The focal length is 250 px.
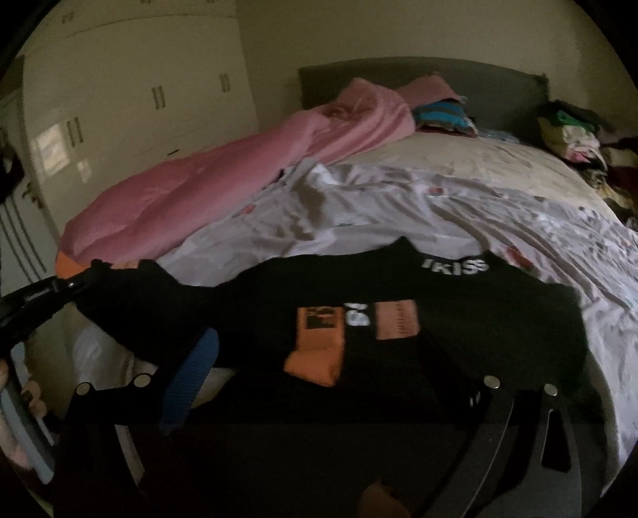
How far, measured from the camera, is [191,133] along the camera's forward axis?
5.923ft

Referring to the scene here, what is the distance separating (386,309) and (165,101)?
2304 mm

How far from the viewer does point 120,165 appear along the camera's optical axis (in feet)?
4.32

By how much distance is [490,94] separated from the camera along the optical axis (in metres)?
1.13

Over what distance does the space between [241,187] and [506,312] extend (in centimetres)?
59.1

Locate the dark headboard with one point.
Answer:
[499, 88]

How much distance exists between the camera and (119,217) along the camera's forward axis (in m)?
0.45

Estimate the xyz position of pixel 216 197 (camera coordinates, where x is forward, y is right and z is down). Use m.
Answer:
(0.525, -0.236, -0.149)

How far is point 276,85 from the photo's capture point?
6.721 feet

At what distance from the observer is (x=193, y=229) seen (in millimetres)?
489

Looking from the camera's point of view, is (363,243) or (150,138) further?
(150,138)

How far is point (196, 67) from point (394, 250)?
2.53 metres

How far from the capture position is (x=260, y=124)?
96.28 inches

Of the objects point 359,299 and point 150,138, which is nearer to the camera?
point 359,299

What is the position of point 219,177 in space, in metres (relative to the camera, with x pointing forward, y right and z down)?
(0.548, -0.241, -0.207)

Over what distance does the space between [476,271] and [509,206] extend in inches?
11.89

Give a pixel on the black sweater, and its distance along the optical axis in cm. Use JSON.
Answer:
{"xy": [399, 291], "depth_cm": 26.3}

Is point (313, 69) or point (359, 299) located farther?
point (313, 69)

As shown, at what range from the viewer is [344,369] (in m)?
0.20
